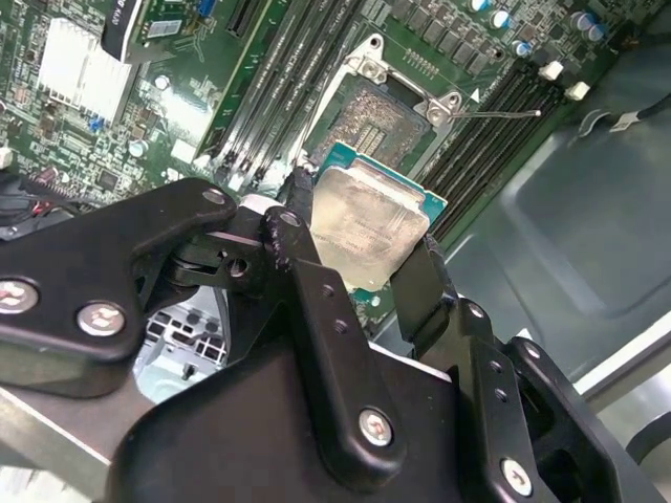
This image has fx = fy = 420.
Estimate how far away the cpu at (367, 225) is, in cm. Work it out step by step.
Actual size ≈ 4.1 cm
Endpoints: (314, 194), (410, 251)
Size in the image = √((410 − 314)² + (251 − 194)²) = 112 px
Depth = focal length × actual size ÷ size in the image = 420 × 4.1 ÷ 112 = 15.4 cm
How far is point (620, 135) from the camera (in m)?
0.21
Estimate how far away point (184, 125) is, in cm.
25.3
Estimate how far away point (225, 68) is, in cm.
23.6
